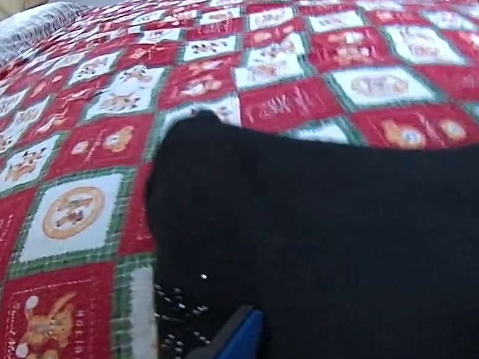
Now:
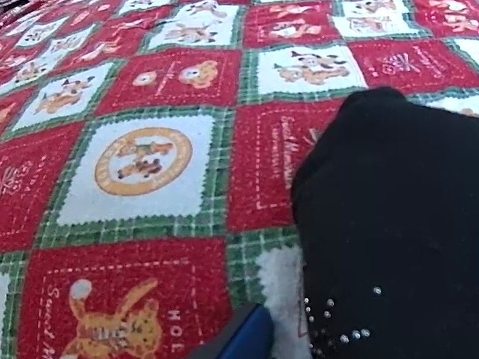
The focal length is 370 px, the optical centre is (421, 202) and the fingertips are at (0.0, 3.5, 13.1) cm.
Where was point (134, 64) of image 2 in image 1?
[74, 135]
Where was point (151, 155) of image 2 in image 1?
[78, 208]
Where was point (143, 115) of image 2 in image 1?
[76, 178]
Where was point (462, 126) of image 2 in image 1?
[268, 146]
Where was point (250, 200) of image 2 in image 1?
[134, 234]
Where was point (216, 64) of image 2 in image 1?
[132, 129]
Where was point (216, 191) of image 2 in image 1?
[116, 229]
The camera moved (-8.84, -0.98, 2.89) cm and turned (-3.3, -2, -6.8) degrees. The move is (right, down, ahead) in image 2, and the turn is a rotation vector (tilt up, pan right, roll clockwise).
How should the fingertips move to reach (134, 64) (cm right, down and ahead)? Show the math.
Match in image 1: (74, 135)
Lens distortion: too large to triangulate
Depth by eye ~ 20.0 cm
Right of the camera ~ -21.5 cm
Down from the camera ~ -10.4 cm
From the fingertips = (right, down, depth) - fingertips = (-21.5, -10.4, 20.0) - (0.0, 3.5, 13.1) = (-21.5, -13.9, 6.9) cm
Would the fingertips close on that exact spot? no
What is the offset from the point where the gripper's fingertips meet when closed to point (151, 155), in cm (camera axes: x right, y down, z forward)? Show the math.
Match in image 1: (78, 208)
Lens distortion: too large to triangulate
Depth by eye ~ 14.3 cm
Right of the camera ~ -13.0 cm
Down from the camera ~ -2.3 cm
From the fingertips = (right, down, depth) - fingertips = (-13.0, -2.3, 14.3) - (0.0, 3.5, 13.1) = (-13.0, -5.8, 1.2) cm
Would the fingertips close on that exact spot? no
